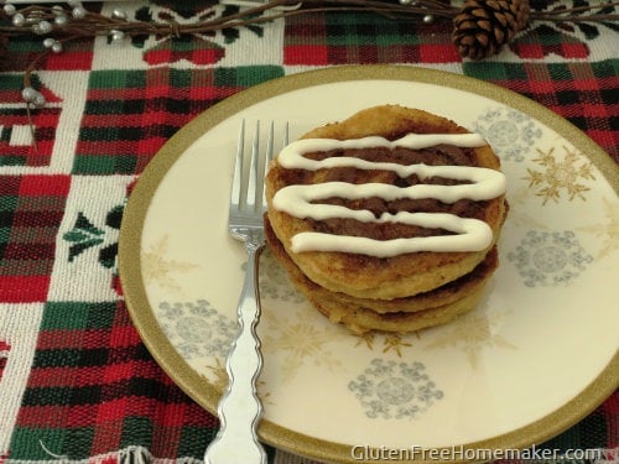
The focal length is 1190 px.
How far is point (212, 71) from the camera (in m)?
0.636
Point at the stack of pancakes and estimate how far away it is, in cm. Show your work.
Position in the image: (364, 266)
Edges: (292, 145), (473, 306)
Apparent size = sqrt((473 - 292)^2 + (306 - 145)^2) = 242 px
Physical size ≈ 9.8 cm
Distance from the camera = focal length * physical size / apparent size = 1190 * 9.8 / 242 = 48.2 cm
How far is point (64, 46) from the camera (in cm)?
64.9
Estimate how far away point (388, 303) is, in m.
0.474
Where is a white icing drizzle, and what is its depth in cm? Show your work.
Position in the image: (347, 191)
Edges: (277, 193), (503, 193)
Apparent size = 503 - 277 = 226 px
Physical size ≈ 9.2 cm
Distance from the camera = focal length * physical size / apparent size = 1190 * 9.2 / 226 = 48.4 cm
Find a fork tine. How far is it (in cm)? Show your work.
Position in the image: (238, 170)
Edges: (235, 208), (243, 120)
Apparent size = sqrt((243 - 235)^2 + (208 - 120)^2) = 88 px
Physical size ≈ 3.9 cm
Distance from the camera = focal length * physical size / apparent size = 1190 * 3.9 / 88 = 52.7 cm
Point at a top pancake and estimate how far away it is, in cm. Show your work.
Position in the image: (395, 266)
Edges: (294, 259), (492, 150)
Apparent size = sqrt((492 - 294)^2 + (259 - 150)^2) = 226 px
Physical size ≈ 9.0 cm
Distance from the camera = focal length * physical size / apparent size = 1190 * 9.0 / 226 = 47.4 cm
